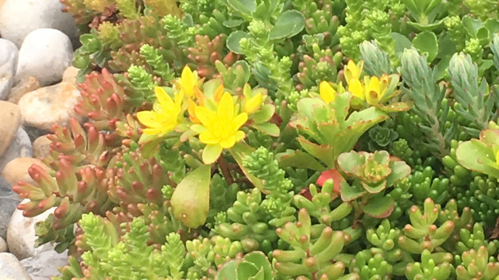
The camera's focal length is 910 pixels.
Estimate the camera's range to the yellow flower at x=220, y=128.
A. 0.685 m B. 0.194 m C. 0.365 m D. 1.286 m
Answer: C
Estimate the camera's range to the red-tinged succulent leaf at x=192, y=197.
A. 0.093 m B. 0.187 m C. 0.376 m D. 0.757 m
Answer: C
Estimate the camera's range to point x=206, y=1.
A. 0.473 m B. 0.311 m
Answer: A
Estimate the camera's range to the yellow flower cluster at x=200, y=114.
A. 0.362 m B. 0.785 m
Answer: A
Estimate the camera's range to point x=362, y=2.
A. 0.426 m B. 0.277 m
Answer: A
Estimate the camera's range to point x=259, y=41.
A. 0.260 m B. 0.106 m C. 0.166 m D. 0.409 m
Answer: D
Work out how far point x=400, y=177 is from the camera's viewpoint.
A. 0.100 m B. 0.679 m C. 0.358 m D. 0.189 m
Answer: C
